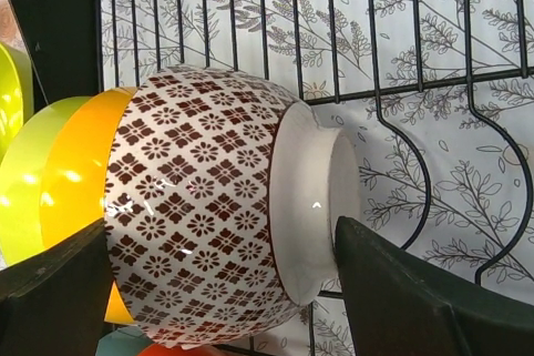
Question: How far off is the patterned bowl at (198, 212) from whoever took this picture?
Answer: about 0.129 m

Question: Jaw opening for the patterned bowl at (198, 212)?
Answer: about 0.072 m

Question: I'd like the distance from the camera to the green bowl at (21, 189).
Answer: about 0.177 m

